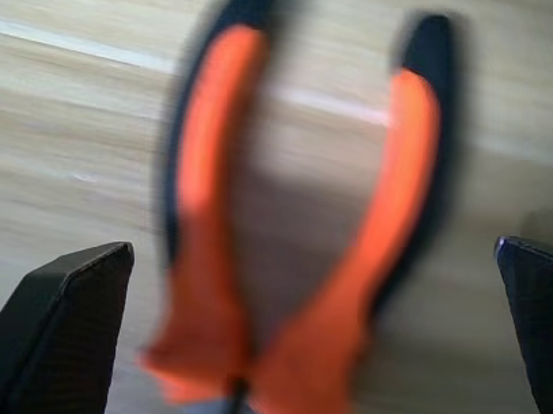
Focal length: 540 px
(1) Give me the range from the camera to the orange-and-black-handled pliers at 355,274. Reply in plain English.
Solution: Judging by eye, the orange-and-black-handled pliers at 355,274 are 10.2 cm from the camera.
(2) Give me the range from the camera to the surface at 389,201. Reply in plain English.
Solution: Judging by eye, the surface at 389,201 is 10.5 cm from the camera.
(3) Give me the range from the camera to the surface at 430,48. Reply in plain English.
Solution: Judging by eye, the surface at 430,48 is 11.2 cm from the camera.
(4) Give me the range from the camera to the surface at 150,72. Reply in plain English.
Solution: Judging by eye, the surface at 150,72 is 12.8 cm from the camera.
